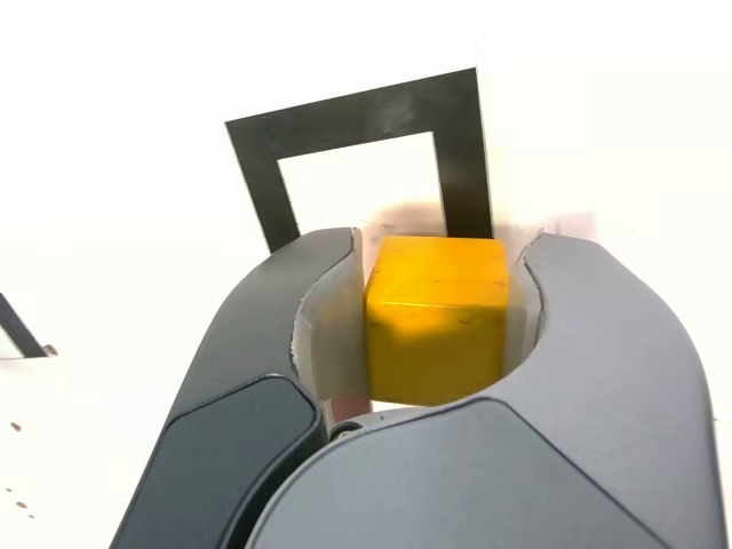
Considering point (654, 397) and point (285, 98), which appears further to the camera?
point (285, 98)

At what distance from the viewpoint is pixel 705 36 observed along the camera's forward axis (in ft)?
0.43

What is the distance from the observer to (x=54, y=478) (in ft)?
1.14

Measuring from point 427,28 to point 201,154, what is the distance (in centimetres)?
10.0

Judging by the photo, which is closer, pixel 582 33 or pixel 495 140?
pixel 582 33

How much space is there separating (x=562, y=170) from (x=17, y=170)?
23.6 cm

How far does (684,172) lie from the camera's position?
15.1cm

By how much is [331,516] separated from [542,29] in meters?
0.15

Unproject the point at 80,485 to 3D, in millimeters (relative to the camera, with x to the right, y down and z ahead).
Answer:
(-220, 164, 345)

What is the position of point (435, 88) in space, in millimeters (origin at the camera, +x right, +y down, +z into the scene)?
(25, -64, 154)

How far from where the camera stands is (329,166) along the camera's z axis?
0.17 m

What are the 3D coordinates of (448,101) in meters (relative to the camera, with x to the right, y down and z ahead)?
(0.030, -0.060, 0.155)

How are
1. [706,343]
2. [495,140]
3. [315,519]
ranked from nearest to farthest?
1. [315,519]
2. [495,140]
3. [706,343]

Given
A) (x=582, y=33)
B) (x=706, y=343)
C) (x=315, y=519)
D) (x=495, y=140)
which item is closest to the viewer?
(x=315, y=519)

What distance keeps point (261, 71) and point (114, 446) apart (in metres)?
0.28

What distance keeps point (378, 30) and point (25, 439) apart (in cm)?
36.9

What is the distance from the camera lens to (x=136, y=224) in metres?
0.21

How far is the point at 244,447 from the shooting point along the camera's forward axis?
0.212ft

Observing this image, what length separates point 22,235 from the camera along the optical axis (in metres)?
0.23

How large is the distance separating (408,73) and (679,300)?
13.7 centimetres

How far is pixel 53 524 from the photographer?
0.39 meters

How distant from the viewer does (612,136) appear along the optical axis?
0.15m

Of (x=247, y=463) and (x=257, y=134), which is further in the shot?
(x=257, y=134)
